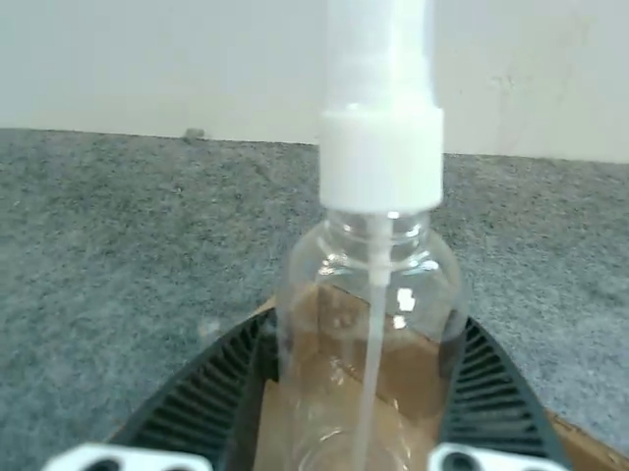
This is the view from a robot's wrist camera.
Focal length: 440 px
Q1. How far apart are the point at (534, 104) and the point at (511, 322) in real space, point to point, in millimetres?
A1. approximately 161 millimetres

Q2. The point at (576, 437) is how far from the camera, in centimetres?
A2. approximately 12.7 centimetres

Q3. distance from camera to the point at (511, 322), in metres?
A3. approximately 0.205 metres

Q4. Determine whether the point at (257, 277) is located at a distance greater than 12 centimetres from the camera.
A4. yes

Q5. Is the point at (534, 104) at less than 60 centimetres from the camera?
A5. yes

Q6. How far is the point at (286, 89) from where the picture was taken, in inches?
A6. approximately 10.7 inches

